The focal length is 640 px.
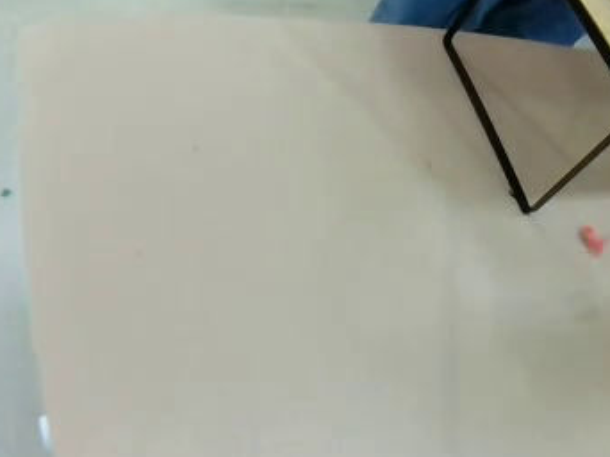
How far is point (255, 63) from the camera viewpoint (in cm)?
54.4

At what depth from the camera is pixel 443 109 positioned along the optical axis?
60.7cm

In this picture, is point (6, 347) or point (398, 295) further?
point (6, 347)

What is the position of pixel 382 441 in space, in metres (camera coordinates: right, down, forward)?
(0.051, 0.142, 0.411)

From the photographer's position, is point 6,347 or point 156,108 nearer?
point 156,108

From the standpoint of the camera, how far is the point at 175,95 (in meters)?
0.488

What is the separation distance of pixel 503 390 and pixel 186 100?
1.099 ft

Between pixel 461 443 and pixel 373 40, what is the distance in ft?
1.287

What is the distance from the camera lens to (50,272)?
0.372 m

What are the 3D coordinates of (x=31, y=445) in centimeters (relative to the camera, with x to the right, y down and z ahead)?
(-46.9, 34.3, 97.5)

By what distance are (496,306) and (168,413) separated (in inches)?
11.36

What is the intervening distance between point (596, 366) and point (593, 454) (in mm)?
83

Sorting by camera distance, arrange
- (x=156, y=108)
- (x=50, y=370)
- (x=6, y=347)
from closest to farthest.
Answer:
1. (x=50, y=370)
2. (x=156, y=108)
3. (x=6, y=347)

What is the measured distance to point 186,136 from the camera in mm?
472

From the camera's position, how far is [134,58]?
493 mm

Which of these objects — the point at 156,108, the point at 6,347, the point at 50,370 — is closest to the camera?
the point at 50,370

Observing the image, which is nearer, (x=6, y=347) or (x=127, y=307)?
(x=127, y=307)

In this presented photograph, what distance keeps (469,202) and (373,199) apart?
0.339ft

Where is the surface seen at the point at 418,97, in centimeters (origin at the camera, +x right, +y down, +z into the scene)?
(10.5, -12.7, 60.1)

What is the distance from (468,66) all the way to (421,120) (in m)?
0.107

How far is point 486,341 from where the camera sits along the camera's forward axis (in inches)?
19.45

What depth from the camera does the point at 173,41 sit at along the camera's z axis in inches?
20.51

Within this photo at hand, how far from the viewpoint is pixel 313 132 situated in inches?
20.75
